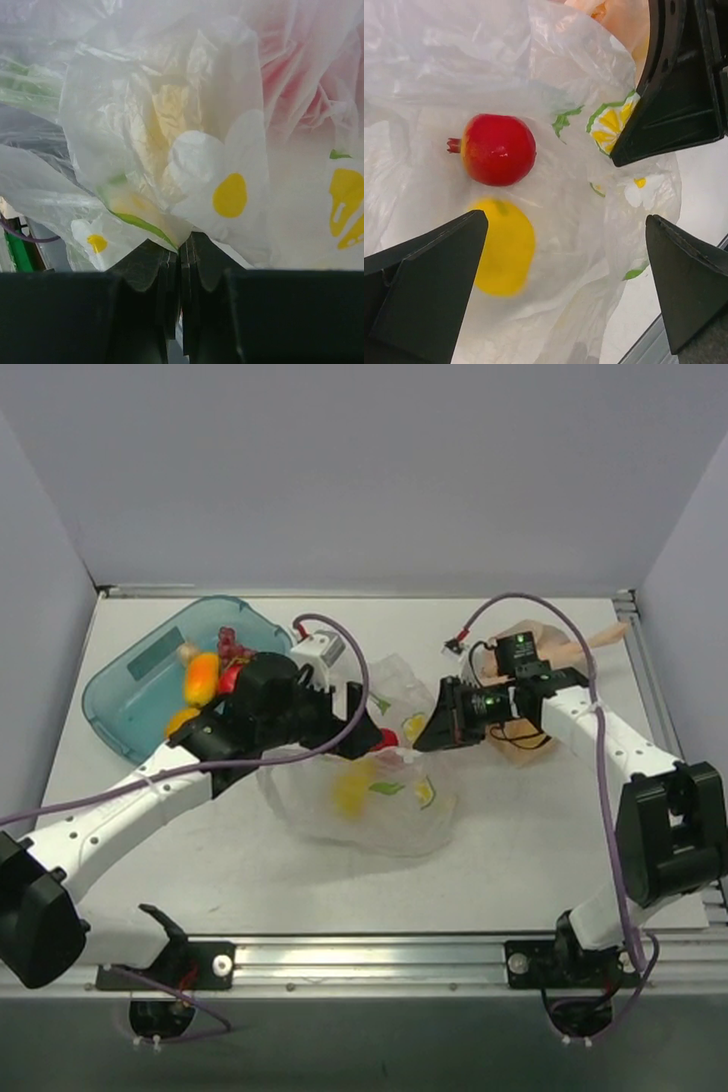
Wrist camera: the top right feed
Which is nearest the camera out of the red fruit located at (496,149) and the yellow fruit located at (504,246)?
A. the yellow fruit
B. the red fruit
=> B
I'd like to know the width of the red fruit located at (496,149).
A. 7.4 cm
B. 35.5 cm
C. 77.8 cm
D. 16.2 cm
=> A
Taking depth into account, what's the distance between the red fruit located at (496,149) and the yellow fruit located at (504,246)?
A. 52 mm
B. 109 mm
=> B
